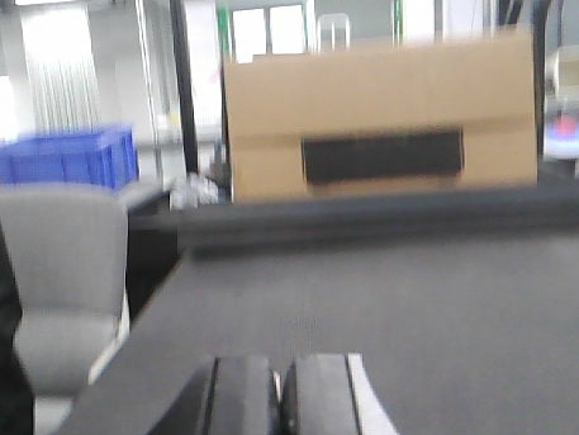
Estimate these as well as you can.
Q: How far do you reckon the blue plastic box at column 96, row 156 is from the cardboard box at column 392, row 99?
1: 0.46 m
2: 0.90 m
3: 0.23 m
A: 2
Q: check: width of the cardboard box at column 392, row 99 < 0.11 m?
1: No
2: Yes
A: 1
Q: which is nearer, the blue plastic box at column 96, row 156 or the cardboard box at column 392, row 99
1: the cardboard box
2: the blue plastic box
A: 1
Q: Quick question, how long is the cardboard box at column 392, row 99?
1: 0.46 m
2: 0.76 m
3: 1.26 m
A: 1
